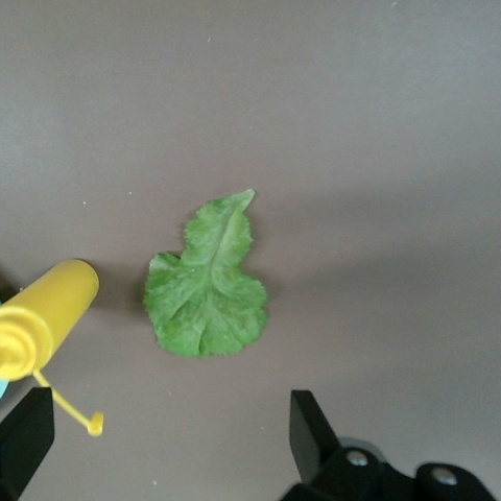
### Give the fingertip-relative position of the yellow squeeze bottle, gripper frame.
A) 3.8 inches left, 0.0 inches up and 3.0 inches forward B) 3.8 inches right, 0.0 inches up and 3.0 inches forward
A

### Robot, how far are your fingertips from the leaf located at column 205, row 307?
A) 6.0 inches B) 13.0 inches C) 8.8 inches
C

